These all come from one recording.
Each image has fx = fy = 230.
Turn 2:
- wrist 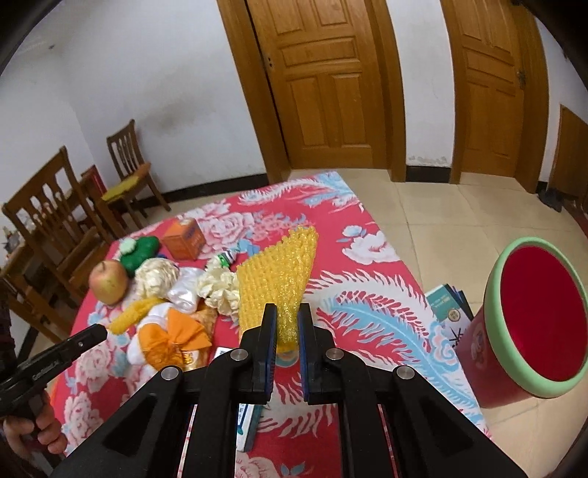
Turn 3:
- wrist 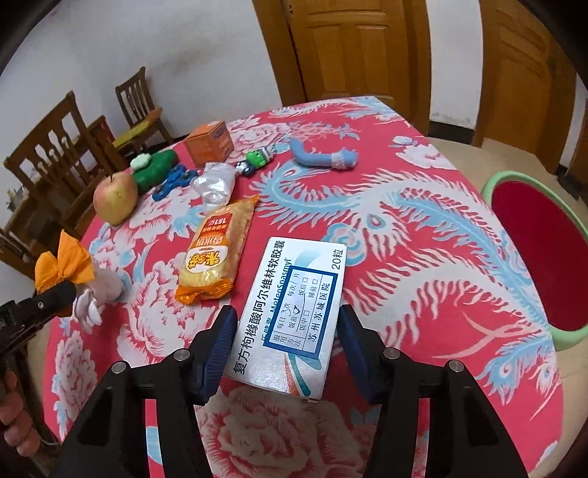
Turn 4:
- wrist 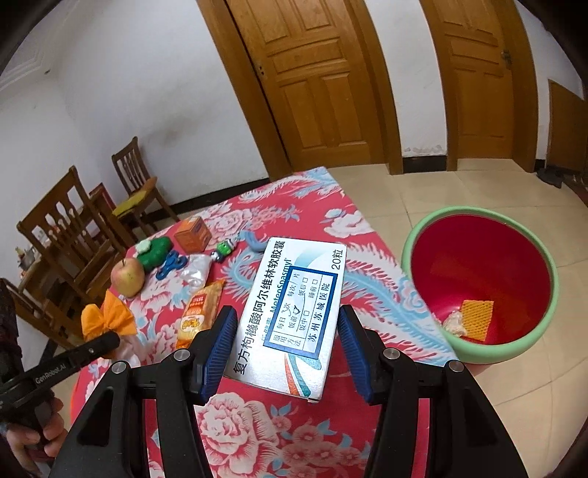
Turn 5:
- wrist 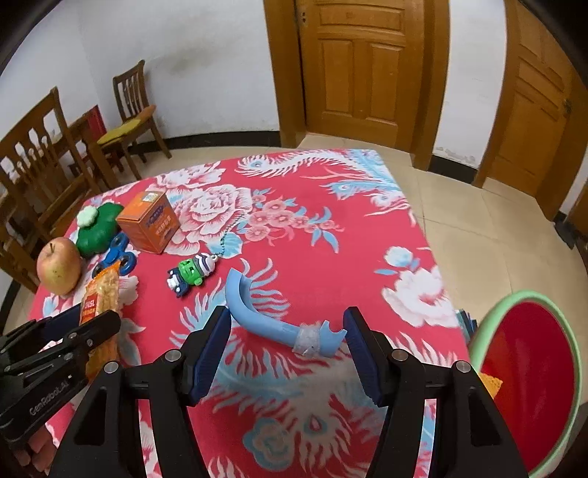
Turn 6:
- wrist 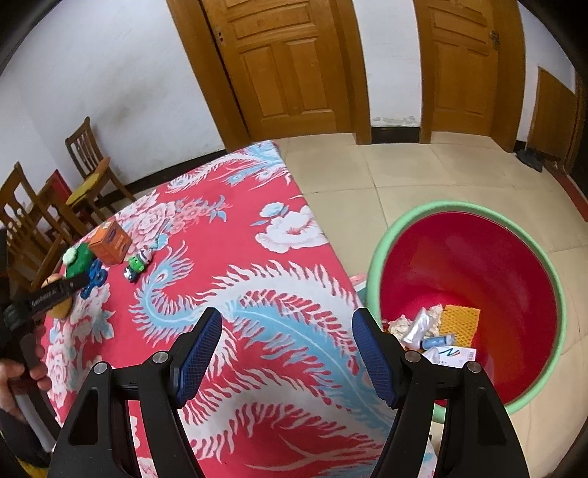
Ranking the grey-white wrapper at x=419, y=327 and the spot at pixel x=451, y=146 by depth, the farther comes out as the spot at pixel x=451, y=146.
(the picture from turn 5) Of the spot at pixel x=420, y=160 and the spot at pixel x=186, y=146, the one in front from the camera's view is the spot at pixel x=420, y=160.
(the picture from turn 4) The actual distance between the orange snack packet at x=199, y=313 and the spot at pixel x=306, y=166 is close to 69.2 inches.
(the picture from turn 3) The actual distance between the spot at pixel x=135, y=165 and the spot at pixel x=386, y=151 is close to 14.2 inches.
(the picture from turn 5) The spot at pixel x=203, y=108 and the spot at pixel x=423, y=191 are 61.7 inches apart.
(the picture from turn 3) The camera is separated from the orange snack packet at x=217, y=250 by 6.0 inches.
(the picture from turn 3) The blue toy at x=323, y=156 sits 8.1 inches from the camera.
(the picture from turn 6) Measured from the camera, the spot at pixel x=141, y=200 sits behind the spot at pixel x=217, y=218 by 4.2 inches.
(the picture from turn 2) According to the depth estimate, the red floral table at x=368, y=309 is 8.0 inches from the camera.
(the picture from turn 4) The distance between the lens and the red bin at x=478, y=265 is 12.4 inches.
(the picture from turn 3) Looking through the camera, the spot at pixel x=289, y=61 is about 44.5 inches away.
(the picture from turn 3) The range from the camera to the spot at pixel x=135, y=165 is 11.2 inches.
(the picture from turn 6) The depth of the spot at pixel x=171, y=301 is 7.9 inches.
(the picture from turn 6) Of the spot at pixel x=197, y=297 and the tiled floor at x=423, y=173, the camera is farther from the tiled floor at x=423, y=173.
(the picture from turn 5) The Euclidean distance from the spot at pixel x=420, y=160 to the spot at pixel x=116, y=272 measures 59.2 inches.
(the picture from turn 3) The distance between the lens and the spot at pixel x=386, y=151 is 8.5 inches.
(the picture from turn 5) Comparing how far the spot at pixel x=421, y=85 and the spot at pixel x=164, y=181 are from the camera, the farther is the spot at pixel x=421, y=85.
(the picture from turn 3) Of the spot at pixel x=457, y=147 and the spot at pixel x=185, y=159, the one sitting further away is the spot at pixel x=457, y=147.
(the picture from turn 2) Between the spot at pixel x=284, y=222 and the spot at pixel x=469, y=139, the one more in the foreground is the spot at pixel x=284, y=222.
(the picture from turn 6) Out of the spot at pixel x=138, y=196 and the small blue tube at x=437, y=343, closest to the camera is the small blue tube at x=437, y=343.
